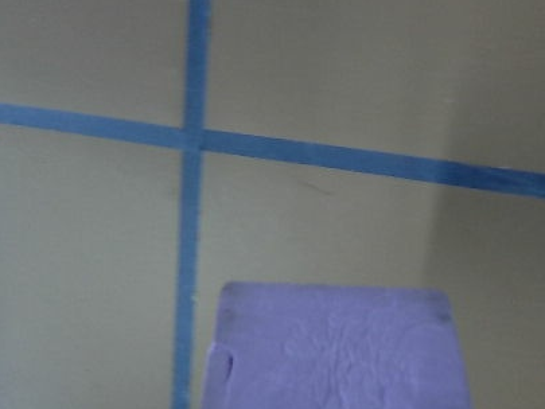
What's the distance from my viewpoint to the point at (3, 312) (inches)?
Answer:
Its depth is about 13.2 in.
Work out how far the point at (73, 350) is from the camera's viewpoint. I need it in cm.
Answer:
Depth: 32.9 cm.
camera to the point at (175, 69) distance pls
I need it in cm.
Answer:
That's 28.0 cm.
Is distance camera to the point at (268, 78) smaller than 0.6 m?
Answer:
yep
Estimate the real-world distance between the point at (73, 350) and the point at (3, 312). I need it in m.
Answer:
I'd say 0.045 m.
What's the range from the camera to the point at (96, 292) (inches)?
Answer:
The camera is 12.5 in from the point at (96, 292).
